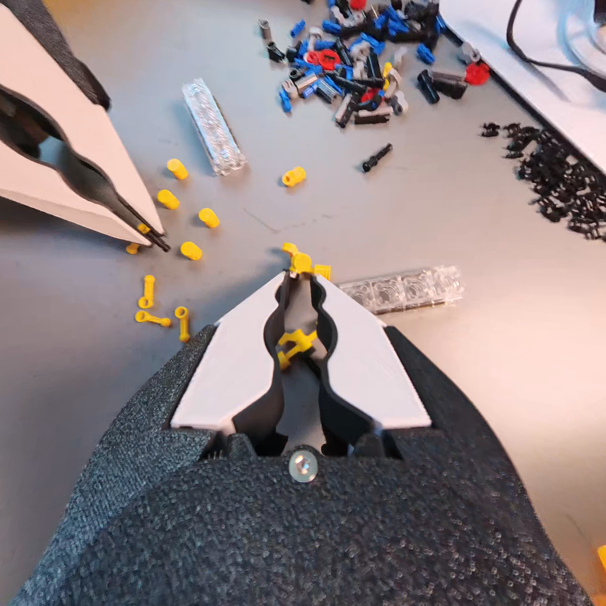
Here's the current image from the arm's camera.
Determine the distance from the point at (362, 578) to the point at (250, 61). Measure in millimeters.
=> 291
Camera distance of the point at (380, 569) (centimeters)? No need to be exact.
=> 4
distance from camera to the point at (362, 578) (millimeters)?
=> 39
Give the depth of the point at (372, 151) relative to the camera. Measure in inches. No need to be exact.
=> 7
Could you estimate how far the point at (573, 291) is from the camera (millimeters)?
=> 147
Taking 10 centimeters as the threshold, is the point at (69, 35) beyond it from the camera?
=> yes
